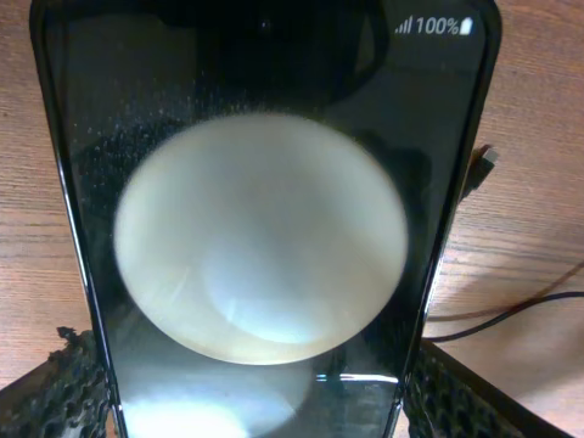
The side offset from the fingertips to the small black rectangular phone at (374, 67) works out to 19mm right.
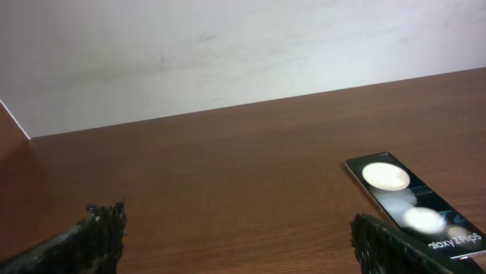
The side offset from the fingertips to the small black rectangular phone at (419, 211) works out to 202mm right.
